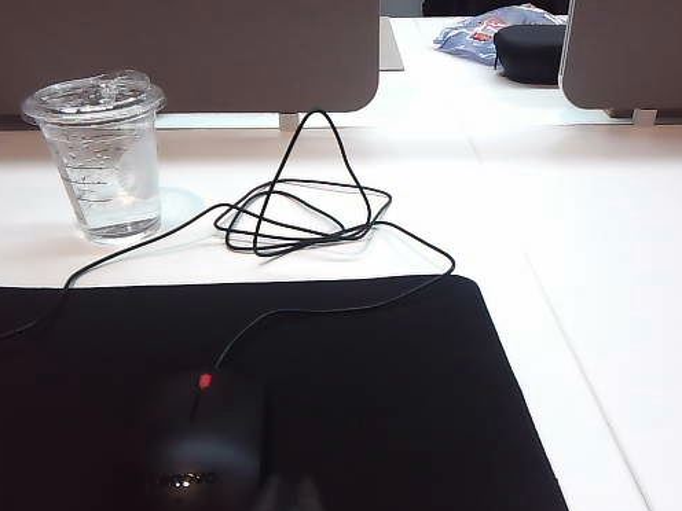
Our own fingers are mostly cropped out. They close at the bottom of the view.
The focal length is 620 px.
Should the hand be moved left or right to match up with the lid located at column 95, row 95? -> Left
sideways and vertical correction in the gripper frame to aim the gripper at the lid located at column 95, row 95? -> 18.2 cm to the left, then 5.2 cm down
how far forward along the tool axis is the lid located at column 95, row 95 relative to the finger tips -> 38.0 cm
